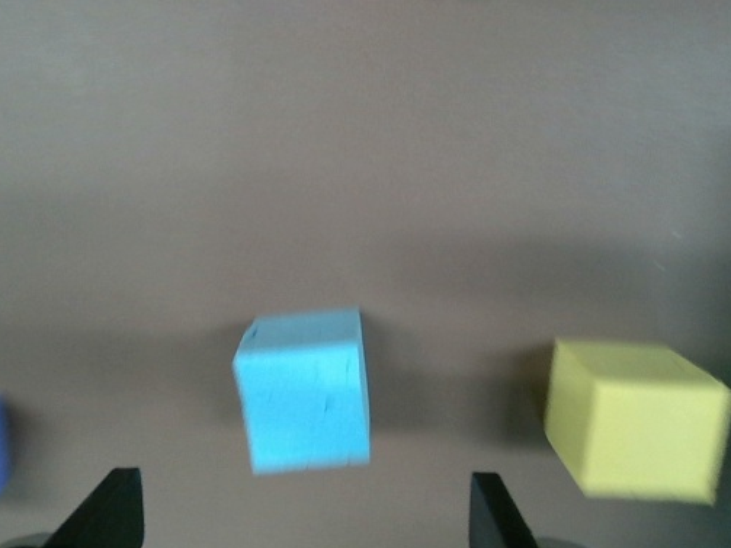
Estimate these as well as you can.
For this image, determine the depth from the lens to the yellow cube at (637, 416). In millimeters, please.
Roughly 270 mm
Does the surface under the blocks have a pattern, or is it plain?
Plain, with soft shadows
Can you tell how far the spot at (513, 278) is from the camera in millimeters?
Roughly 316 mm
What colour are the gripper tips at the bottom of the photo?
Black
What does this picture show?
A light-blue block and a yellow block sit on a plain grey-brown surface, with part of a darker blue object at the left edge and two black gripper tips at the bottom.
